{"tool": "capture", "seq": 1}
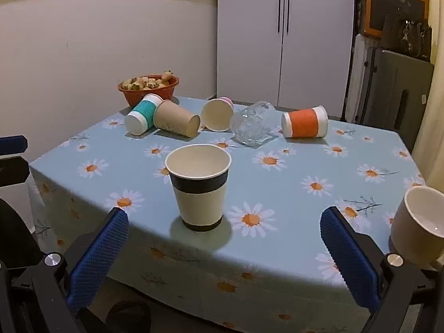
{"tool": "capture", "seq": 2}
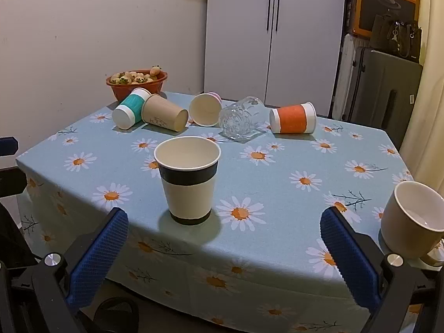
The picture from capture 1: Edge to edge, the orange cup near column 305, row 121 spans 0.063m.
